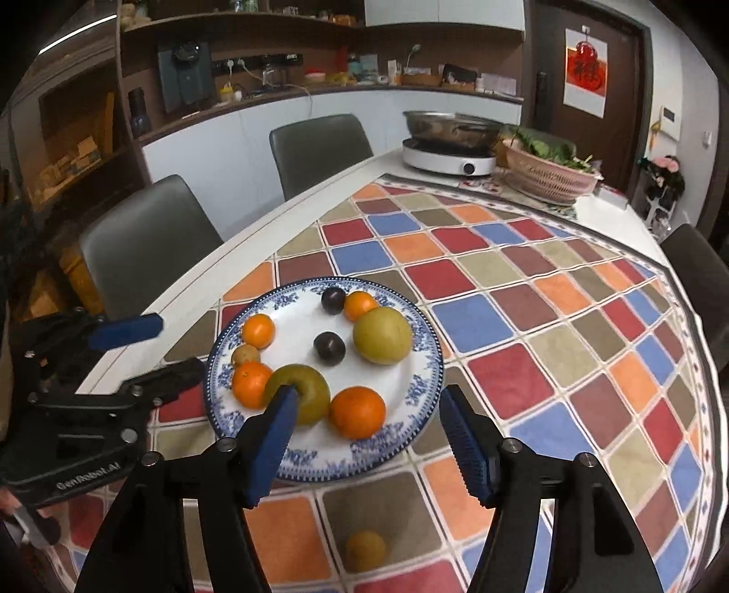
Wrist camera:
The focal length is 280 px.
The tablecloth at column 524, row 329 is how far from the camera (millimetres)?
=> approximately 267 millimeters
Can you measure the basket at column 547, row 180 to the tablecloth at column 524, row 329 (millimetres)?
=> approximately 408 millimeters
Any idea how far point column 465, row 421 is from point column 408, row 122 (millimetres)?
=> approximately 723 millimeters
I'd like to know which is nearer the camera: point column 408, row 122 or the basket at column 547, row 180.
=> the basket at column 547, row 180
